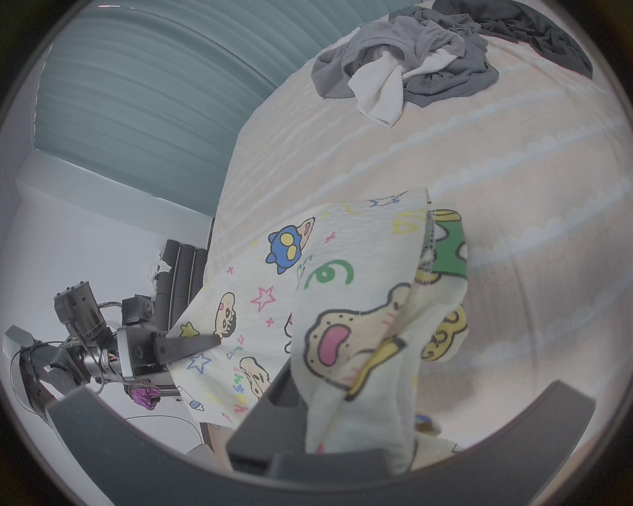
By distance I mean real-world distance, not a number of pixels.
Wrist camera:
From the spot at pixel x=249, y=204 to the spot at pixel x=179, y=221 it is 1867 mm.
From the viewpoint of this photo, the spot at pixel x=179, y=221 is 1631 mm away.
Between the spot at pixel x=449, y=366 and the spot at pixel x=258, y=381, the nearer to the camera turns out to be the spot at pixel x=449, y=366.
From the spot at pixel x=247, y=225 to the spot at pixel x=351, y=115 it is 322 mm.
